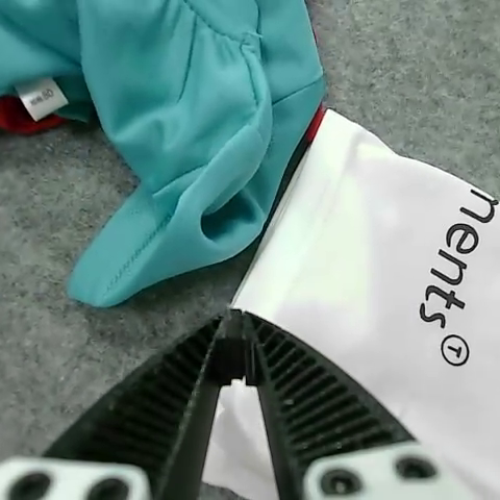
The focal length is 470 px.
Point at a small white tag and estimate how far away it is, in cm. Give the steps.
Location: (42, 98)
Edge pixels: (24, 105), (57, 86)
Size in the image = √((57 - 24)² + (105 - 86)²) = 38 px
True size ≈ 1.3 cm
Depth = focal length · true size / size in the image = 470 · 1.3 / 38 = 16.1 cm
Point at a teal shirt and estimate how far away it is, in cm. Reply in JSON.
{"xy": [204, 91], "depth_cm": 15.9}
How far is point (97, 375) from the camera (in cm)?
16.3
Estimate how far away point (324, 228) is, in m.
0.187
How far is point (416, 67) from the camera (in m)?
0.222
